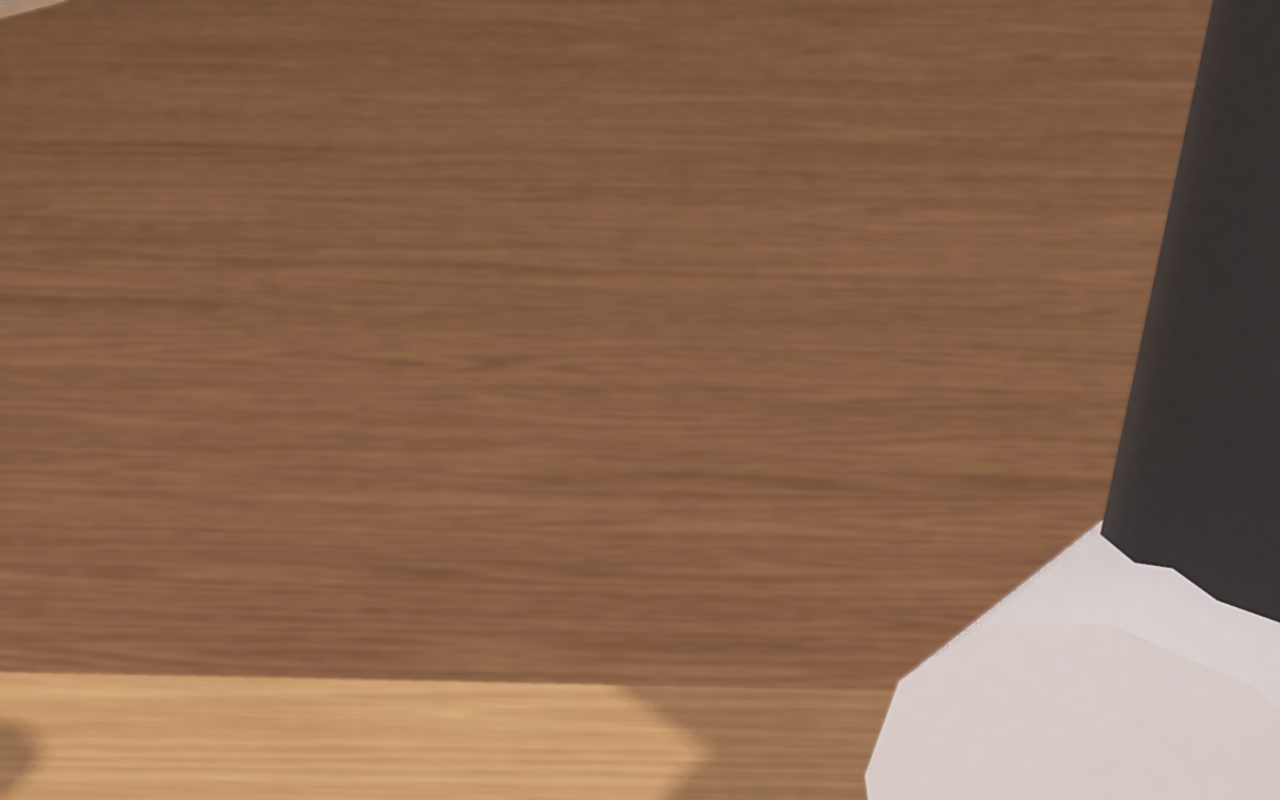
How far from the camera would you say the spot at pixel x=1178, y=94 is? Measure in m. ~2.87 meters
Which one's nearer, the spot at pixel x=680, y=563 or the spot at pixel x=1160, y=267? the spot at pixel x=1160, y=267
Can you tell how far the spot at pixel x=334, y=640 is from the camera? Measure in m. ~1.70 meters
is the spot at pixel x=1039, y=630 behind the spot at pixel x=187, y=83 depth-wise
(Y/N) N
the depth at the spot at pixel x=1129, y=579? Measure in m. ~0.23 meters
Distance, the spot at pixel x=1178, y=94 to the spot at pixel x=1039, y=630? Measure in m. ~2.78 meters
